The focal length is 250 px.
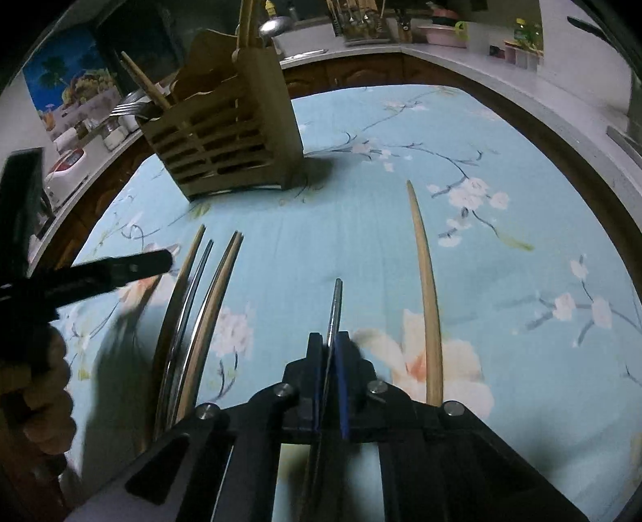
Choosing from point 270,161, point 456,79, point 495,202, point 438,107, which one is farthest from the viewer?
point 456,79

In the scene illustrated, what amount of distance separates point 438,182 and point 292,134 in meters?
0.145

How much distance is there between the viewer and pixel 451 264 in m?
0.137

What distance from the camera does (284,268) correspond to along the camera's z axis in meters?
0.166

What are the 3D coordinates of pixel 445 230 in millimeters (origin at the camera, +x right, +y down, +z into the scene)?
(84, -22, 154)

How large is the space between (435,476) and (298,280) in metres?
0.131

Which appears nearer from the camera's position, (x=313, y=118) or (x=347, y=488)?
(x=347, y=488)

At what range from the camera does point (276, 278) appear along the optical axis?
0.533ft

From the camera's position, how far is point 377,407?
0.226ft

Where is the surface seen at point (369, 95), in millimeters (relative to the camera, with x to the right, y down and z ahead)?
(85, -303, 377)

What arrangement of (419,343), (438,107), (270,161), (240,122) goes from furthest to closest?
(438,107) > (270,161) > (240,122) > (419,343)

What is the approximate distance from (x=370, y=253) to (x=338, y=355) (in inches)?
3.05

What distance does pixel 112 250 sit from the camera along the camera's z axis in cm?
26.8

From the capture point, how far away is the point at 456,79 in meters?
0.419

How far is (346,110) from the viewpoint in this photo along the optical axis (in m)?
0.335

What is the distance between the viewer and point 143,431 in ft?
0.354

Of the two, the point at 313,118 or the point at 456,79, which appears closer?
the point at 313,118

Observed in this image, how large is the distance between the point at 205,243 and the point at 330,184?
0.402 ft

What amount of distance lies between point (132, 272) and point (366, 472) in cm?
18.0

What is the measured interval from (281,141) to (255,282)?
13.0 cm

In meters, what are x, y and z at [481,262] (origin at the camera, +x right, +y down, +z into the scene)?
(0.099, 0.000, 0.132)

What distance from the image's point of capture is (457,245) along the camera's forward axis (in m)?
0.145

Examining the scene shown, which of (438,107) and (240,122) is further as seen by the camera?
(438,107)
